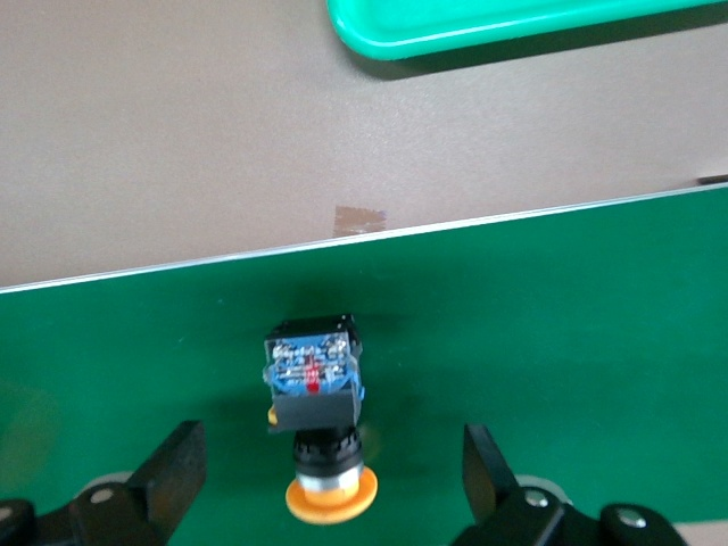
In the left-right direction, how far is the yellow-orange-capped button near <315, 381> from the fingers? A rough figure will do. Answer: 7 mm to the left or so.
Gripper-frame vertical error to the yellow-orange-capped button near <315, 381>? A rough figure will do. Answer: Looks like 23 mm up.
